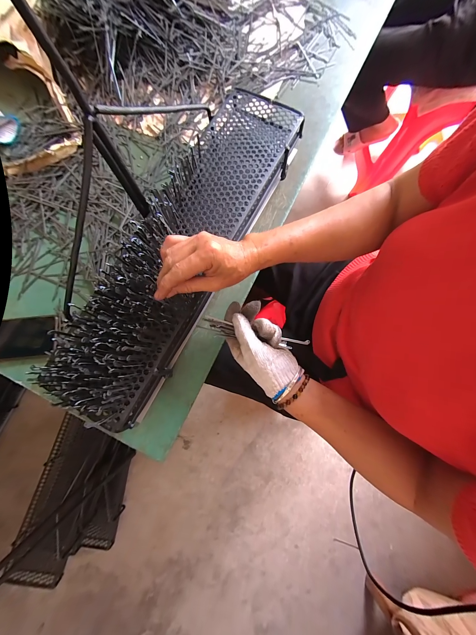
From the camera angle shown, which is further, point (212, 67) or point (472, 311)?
point (212, 67)

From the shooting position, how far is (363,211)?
0.935ft

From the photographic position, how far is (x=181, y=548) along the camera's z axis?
86.8cm

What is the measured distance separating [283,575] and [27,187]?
1.49 meters

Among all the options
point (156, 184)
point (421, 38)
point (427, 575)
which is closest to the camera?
point (156, 184)

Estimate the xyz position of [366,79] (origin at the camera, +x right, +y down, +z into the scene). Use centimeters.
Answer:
(37.3, -69.1, 64.6)

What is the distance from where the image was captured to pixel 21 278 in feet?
1.44

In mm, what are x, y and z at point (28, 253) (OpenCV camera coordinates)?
(-424, -130, 450)

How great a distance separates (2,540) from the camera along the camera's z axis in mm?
876

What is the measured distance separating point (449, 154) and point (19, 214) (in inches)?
27.72

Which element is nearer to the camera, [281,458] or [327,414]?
[327,414]

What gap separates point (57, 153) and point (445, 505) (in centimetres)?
83.2

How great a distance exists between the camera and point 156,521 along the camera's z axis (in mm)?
897

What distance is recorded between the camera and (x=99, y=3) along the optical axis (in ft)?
1.50

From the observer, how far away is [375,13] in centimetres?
59.9

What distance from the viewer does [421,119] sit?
2.594 ft

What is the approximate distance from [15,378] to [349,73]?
0.99 metres

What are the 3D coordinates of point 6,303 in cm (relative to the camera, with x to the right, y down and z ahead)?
(-44.4, -2.6, 42.6)

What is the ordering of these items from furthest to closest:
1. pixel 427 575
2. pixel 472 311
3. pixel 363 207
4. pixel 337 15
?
pixel 427 575, pixel 337 15, pixel 363 207, pixel 472 311

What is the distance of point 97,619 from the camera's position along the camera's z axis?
86.6 cm

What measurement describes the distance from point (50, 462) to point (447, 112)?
173.5 centimetres

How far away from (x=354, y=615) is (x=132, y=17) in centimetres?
206.1
